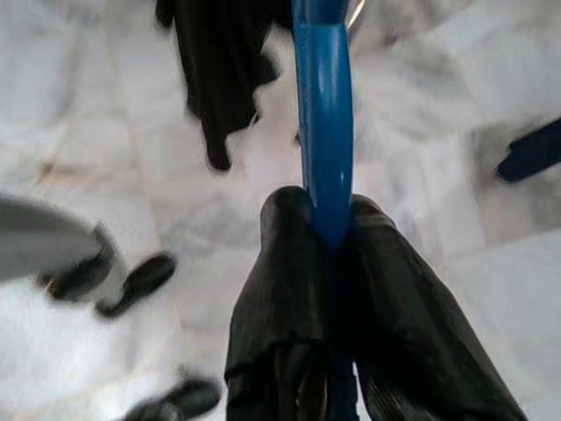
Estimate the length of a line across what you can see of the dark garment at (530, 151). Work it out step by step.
Actual size ~ 8.8 cm
Opposite edges: (524, 137), (540, 171)
Apparent size = sqrt((540 - 524)**2 + (171 - 137)**2) = 38 px
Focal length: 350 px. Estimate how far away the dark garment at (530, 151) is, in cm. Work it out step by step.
Distance = focal length * actual size / apparent size = 350 * 8.8 / 38 = 81.1 cm
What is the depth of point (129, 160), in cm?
89.8
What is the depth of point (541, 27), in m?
0.99
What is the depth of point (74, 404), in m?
0.75
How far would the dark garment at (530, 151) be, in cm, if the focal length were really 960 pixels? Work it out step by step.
Distance = focal length * actual size / apparent size = 960 * 8.8 / 38 = 222.3 cm
